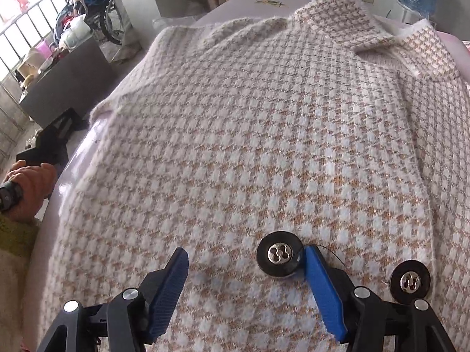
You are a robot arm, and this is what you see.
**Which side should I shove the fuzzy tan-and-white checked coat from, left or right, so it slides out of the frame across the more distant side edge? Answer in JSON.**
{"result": "right"}

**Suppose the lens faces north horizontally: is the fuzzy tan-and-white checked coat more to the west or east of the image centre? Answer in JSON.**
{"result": "east"}

